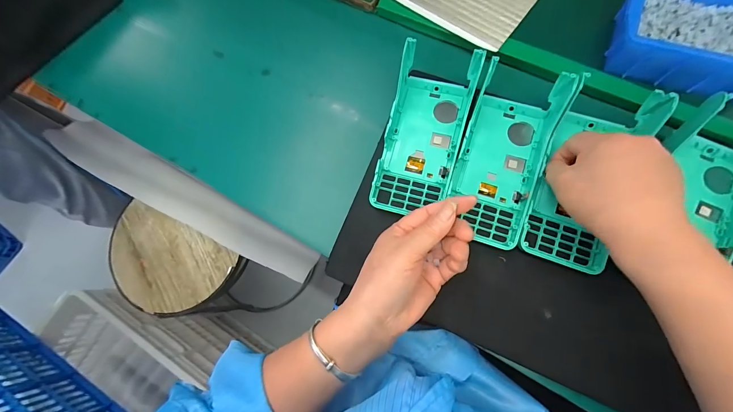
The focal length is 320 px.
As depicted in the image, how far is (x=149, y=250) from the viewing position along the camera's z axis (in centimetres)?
64.8

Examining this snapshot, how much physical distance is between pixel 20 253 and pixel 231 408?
1473mm

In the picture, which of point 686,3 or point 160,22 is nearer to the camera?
point 686,3

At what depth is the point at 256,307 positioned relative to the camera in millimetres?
1020

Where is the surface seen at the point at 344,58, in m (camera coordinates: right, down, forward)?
(-0.043, -0.280, 0.603)

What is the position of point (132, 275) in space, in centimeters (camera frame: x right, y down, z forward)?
(-47.5, 14.1, 64.2)

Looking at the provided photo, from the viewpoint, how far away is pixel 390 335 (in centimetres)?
25.9

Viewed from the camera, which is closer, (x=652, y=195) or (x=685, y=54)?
(x=652, y=195)

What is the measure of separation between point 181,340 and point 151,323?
0.271 feet

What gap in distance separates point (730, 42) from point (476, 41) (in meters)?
0.228

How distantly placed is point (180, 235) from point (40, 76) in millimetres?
331

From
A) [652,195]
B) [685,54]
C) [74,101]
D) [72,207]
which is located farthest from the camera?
[72,207]

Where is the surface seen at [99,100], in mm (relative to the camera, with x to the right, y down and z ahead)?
(-355, -141, 420)

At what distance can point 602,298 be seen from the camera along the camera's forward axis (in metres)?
0.275

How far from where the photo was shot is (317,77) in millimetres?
610

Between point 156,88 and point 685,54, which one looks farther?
point 156,88

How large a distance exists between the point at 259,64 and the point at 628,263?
0.572 m

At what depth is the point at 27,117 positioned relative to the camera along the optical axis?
58.0 cm

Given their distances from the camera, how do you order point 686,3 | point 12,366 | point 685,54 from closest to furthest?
point 685,54 → point 686,3 → point 12,366

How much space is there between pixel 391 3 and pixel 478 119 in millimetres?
184

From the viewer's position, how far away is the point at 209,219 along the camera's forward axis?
23.94 inches

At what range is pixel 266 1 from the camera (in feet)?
1.657

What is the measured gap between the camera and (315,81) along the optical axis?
610 millimetres
